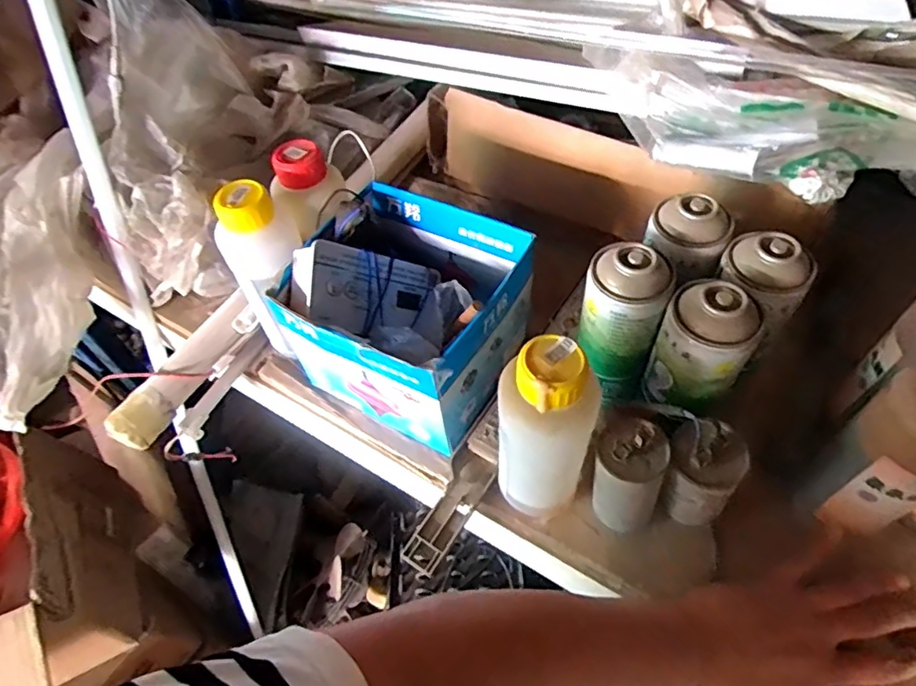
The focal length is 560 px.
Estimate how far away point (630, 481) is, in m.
0.407
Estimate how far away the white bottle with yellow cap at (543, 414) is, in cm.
41.0
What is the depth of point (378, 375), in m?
0.448
